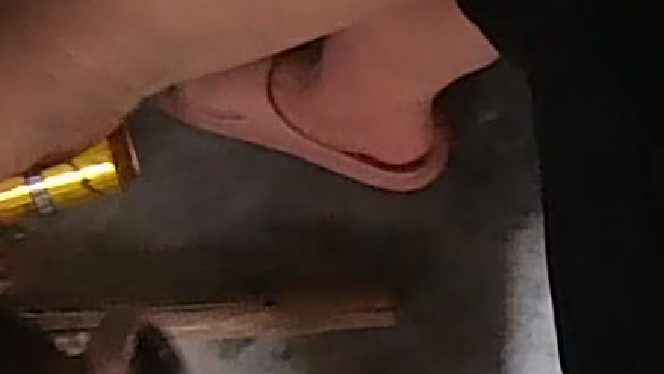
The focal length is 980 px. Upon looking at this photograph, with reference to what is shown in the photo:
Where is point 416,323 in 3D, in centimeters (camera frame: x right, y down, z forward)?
(6.5, 10.6, 77.6)

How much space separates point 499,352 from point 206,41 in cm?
55.4

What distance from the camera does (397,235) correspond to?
0.800 m

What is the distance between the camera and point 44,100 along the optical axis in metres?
0.253

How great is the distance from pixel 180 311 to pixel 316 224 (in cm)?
14.1

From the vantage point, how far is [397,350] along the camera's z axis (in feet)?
2.529

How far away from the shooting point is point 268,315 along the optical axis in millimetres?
726

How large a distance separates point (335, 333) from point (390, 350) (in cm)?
5.2

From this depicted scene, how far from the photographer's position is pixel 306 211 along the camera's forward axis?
794 millimetres

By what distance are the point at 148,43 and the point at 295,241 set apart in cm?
53.4

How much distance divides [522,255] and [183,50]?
56.1 centimetres

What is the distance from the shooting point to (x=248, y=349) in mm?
752

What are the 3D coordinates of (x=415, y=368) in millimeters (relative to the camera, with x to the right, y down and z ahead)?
(63, 140, 770)

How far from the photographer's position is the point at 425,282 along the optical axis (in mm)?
788

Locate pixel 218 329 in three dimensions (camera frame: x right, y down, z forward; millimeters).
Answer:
(-84, 104, 721)

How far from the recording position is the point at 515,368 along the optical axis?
2.547 feet

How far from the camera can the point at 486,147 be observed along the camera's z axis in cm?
80.5
